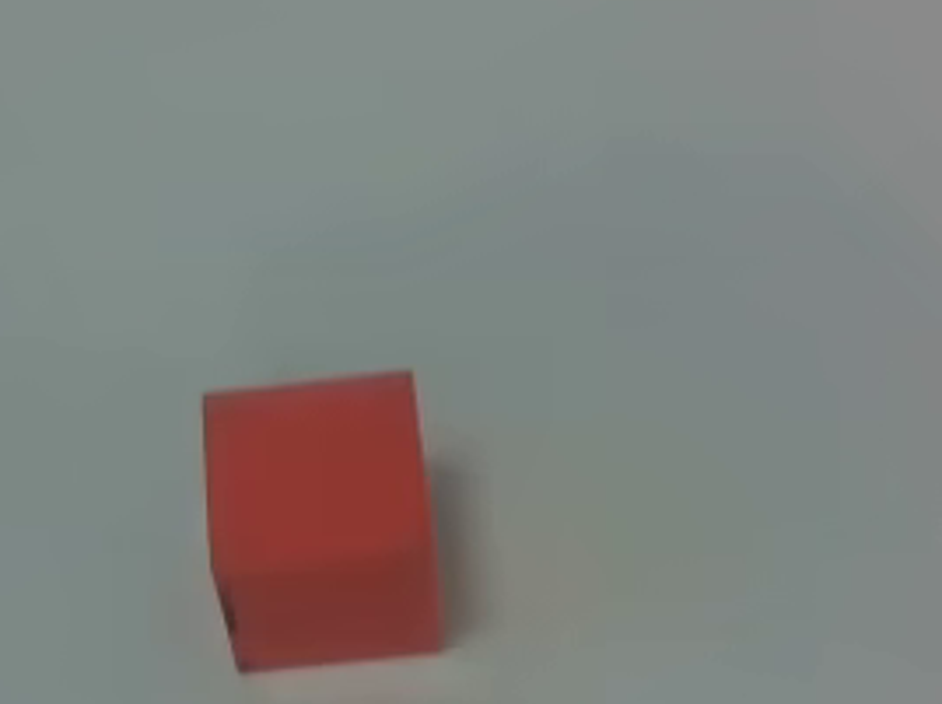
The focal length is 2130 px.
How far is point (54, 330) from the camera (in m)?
0.449
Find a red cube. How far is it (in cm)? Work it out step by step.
Pixel: (320, 520)
Endpoints: (304, 381), (338, 663)
Apparent span = √((338 - 304)² + (663 - 381)²) = 284 px
Real span ≈ 5.1 cm
Depth = focal length × real span / apparent span = 2130 × 5.1 / 284 = 38.2 cm
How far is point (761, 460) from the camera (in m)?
0.404
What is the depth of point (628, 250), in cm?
44.1
